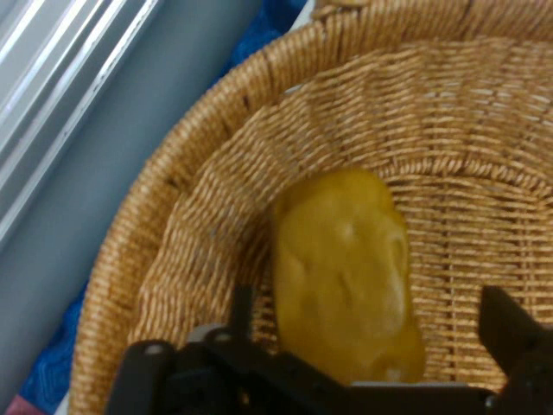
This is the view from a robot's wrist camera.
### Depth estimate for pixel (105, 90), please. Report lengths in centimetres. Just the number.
42.0

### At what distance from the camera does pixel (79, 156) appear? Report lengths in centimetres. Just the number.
43.3

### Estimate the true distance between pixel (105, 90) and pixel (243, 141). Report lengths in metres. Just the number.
0.253

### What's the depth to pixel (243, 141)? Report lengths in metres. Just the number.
0.209

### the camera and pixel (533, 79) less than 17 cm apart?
no

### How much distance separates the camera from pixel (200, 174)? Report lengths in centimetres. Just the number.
20.2

